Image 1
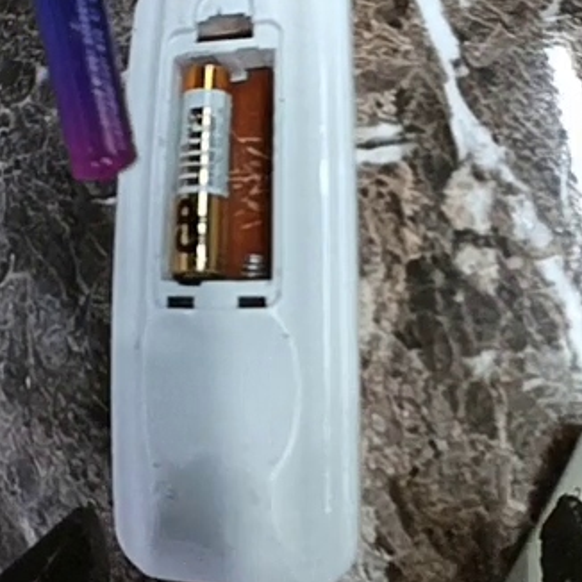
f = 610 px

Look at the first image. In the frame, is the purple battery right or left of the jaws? left
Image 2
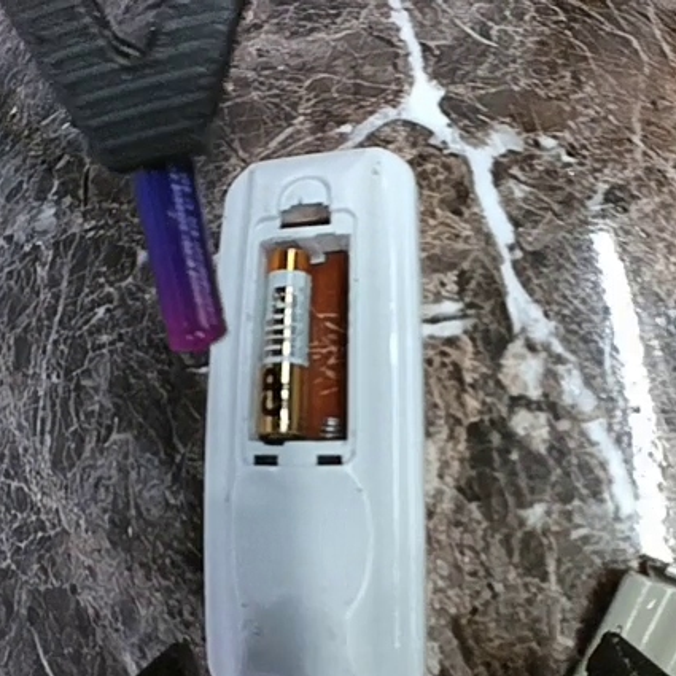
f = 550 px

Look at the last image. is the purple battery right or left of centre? left
